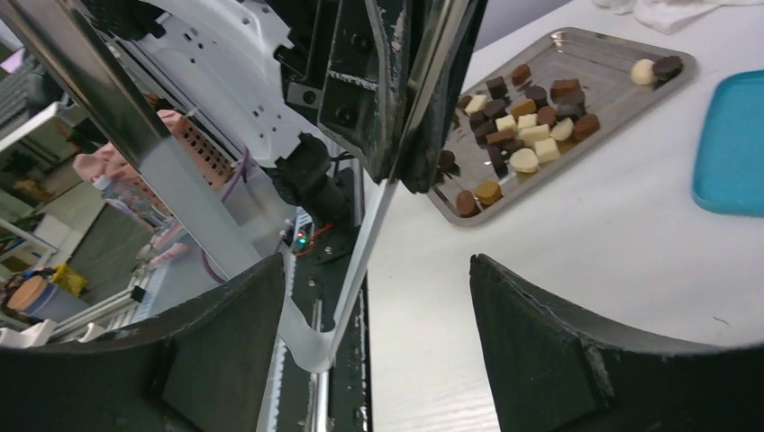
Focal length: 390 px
fingertips → the brown oval chocolate at (587, 125) = 42 cm.
